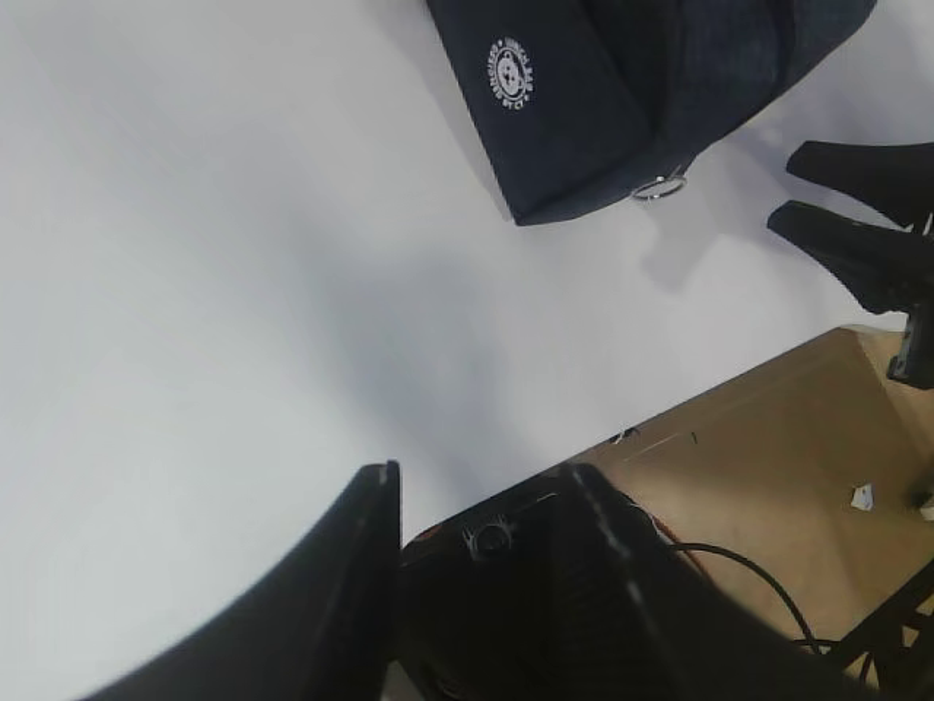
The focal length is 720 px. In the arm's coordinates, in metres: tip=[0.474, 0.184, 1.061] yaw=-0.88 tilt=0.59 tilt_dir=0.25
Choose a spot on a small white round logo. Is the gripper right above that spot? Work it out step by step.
Small white round logo: pixel (507, 64)
Spot straight below the gripper: (326, 463)
Error right in the picture ≈ 0.078 m
Error up in the picture ≈ 0.208 m
Picture right, in the arm's axes = (cos(yaw), sin(yaw)) = (cos(-0.88), sin(-0.88)) = (0.637, -0.771)
Picture up, in the arm's axes = (-sin(yaw), cos(yaw)) = (0.771, 0.637)
Move = error right × picture right + error up × picture up = 0.078 × (0.637, -0.771) + 0.208 × (0.771, 0.637) = (0.210, 0.072) m
Target = tip + move = (0.474, 0.184) + (0.210, 0.072) = (0.684, 0.256) m
Length of the move = √(0.210² + 0.072²) = 0.222 m
Lined up (within 0.02 m)? 0.222 ≥ 0.02, so no
